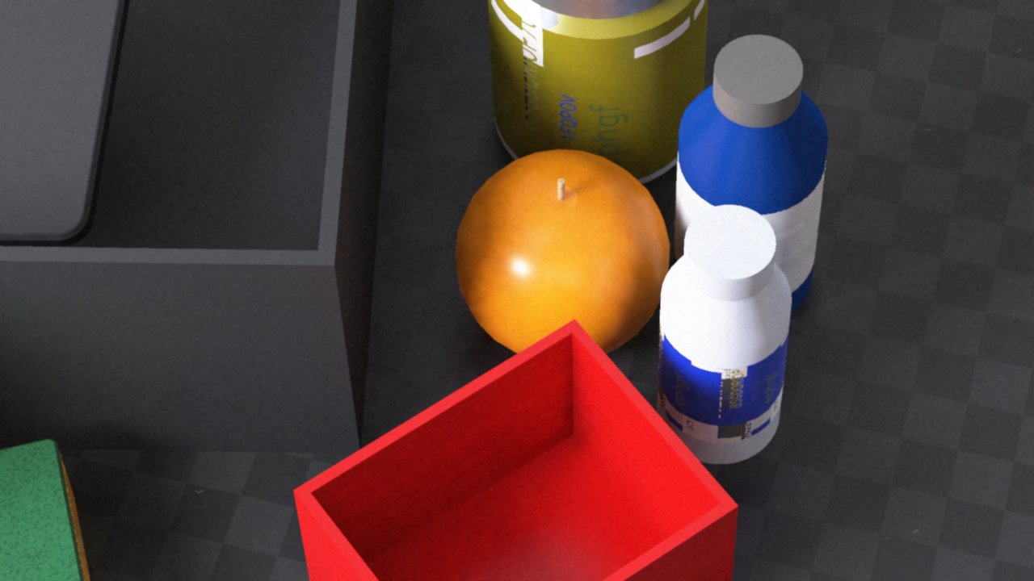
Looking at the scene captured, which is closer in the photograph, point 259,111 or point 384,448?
point 384,448

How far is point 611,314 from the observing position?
3.185 feet

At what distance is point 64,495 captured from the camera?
0.94 metres

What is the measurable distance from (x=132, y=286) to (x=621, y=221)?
0.17 metres

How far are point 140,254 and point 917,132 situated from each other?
32.9 centimetres

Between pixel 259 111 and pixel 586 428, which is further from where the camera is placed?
pixel 259 111

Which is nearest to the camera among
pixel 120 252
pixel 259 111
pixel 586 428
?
pixel 120 252

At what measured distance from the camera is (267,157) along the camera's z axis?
1067mm

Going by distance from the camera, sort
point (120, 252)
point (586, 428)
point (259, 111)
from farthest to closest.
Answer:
1. point (259, 111)
2. point (586, 428)
3. point (120, 252)

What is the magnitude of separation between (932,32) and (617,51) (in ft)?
0.57

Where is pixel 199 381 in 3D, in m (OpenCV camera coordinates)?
(-0.110, 0.031, 0.958)

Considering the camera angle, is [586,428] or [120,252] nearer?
[120,252]

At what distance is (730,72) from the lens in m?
0.94

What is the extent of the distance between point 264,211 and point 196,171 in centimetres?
3.3

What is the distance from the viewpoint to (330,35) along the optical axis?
43.33 inches

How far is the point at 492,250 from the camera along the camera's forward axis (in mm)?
970

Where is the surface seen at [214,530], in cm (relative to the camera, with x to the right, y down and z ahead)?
(-10.7, 8.5, 98.0)

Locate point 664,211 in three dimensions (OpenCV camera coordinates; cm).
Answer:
(5.6, -3.0, 105.2)

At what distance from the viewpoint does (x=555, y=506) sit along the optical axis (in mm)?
978

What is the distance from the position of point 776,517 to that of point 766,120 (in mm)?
144

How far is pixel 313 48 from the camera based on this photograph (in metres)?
1.10

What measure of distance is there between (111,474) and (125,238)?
0.332 feet

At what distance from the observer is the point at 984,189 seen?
105.5cm
